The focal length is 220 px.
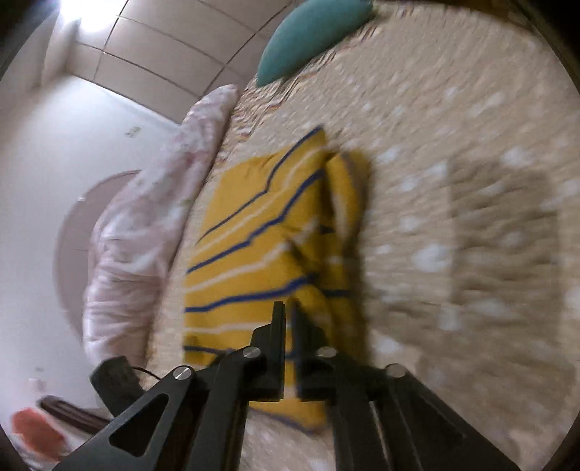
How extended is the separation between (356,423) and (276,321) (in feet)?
0.212

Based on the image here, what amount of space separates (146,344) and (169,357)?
0.385 m

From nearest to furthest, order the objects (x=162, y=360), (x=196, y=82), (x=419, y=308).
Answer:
(x=419, y=308) → (x=162, y=360) → (x=196, y=82)

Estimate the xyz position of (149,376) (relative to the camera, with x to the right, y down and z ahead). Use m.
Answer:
(-0.378, 0.352, 0.453)

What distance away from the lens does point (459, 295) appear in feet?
0.290

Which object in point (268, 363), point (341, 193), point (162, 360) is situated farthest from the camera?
point (162, 360)

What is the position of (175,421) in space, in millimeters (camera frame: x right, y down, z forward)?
(-31, 49, 43)

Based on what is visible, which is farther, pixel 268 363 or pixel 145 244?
pixel 145 244

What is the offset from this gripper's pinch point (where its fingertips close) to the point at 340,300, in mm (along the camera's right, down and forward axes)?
(32, -4, 4)

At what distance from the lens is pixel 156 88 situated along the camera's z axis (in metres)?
1.537

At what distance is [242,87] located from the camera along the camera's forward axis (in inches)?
66.52

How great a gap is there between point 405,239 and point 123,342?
0.811 metres

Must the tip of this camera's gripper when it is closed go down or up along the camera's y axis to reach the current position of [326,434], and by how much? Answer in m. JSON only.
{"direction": "down", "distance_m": 0.085}

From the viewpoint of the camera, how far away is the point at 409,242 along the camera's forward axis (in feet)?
0.404

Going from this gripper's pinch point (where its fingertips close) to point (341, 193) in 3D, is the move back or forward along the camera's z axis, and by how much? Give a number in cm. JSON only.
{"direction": "forward", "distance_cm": 3.0}

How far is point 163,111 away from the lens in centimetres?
180.0

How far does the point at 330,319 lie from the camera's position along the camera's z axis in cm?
12.4

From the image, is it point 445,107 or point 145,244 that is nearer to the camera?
point 445,107

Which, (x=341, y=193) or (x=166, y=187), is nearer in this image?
(x=341, y=193)

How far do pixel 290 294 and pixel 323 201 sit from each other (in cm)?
7.2

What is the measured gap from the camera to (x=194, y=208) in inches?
24.63

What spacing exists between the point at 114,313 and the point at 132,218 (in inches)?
12.53

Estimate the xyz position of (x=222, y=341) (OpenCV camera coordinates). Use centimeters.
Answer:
(-5.5, 7.8, 17.4)

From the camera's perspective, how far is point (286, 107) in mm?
389

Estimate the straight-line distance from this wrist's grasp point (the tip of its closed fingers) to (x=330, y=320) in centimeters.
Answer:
2.5

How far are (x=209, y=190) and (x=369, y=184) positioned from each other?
0.505 meters

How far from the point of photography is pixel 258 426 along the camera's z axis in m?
0.148
